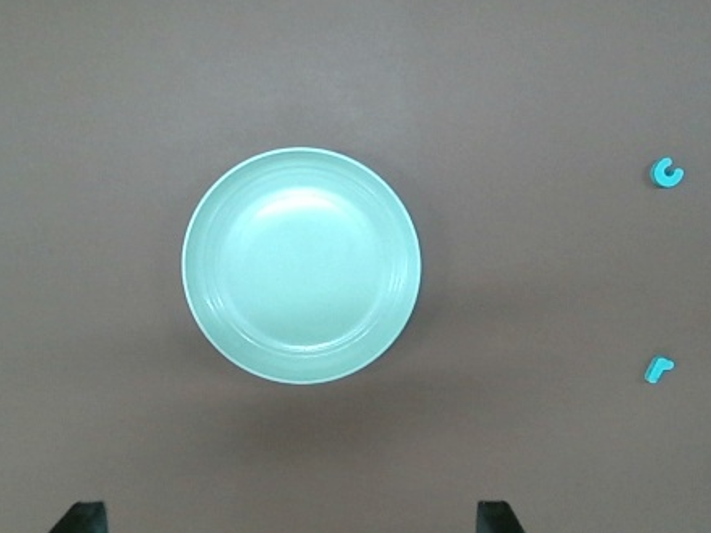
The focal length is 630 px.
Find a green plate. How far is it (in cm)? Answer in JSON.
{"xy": [301, 259], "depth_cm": 53.4}
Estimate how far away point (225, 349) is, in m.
0.528
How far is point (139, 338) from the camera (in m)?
0.548
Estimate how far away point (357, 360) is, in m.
0.533
